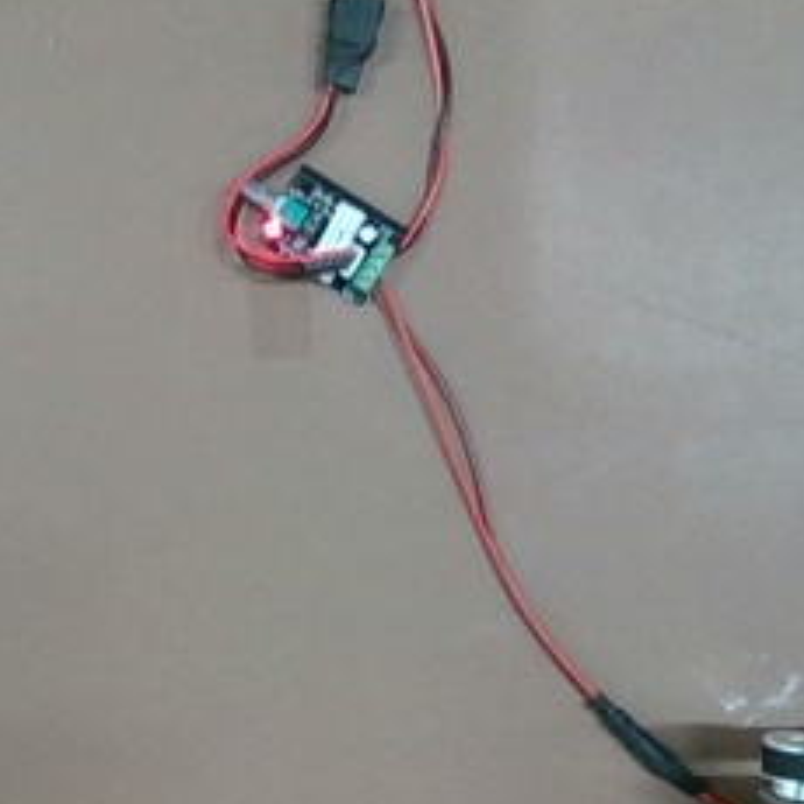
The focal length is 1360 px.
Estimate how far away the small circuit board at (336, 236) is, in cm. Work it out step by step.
Physical size ≈ 4.8 cm
Edge pixels: (281, 199), (383, 267)
Apparent size = sqrt((383 - 281)^2 + (267 - 199)^2) = 123 px
Distance from the camera = focal length * physical size / apparent size = 1360 * 4.8 / 123 = 53.1 cm
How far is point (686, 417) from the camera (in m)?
0.551
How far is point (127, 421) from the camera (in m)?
0.546
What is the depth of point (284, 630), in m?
0.558
